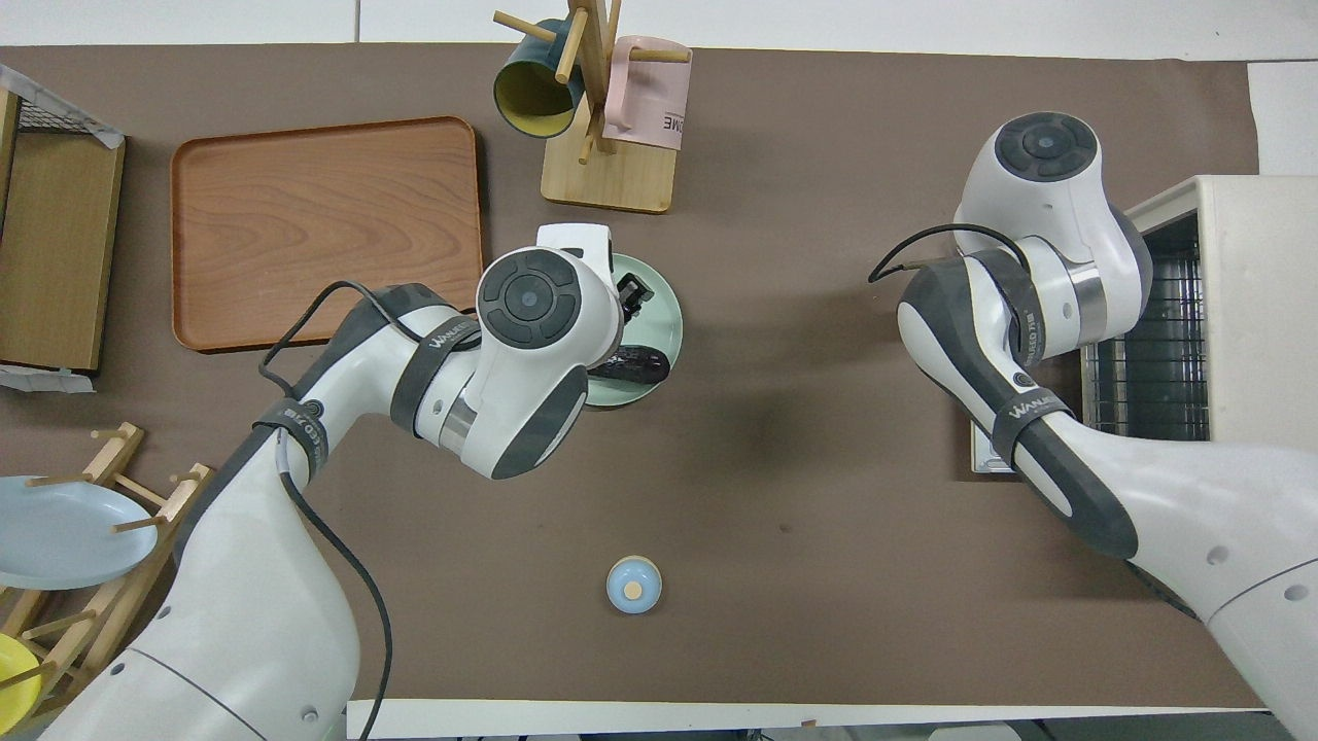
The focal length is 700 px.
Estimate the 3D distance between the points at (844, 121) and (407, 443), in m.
0.67
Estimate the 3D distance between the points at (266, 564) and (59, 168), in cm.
78.6
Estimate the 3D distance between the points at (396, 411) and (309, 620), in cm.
18.1
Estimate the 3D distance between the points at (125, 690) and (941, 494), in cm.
78.2
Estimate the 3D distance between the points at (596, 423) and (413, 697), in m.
0.38
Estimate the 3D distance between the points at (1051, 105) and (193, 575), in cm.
100.5
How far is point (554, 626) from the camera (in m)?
0.82
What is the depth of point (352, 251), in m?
0.85
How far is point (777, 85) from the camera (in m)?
0.88
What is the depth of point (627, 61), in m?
0.65
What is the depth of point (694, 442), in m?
0.84
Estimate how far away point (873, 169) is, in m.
0.88
